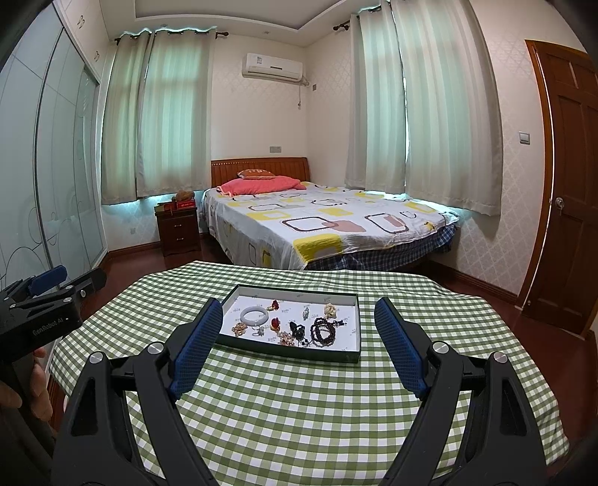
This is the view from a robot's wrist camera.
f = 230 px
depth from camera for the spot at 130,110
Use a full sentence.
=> The z-distance from the camera to the spot at 130,110 is 1.708 m.
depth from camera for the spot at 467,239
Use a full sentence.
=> The z-distance from the camera to the spot at 467,239 is 1.472 m.
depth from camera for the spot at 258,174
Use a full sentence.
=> The z-distance from the camera to the spot at 258,174 is 2.480 m.
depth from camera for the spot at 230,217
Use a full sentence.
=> The z-distance from the camera to the spot at 230,217 is 1.555 m.
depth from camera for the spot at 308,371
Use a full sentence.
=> The z-distance from the camera to the spot at 308,371 is 0.380 m.
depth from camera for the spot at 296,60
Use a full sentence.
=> The z-distance from the camera to the spot at 296,60 is 2.629 m.
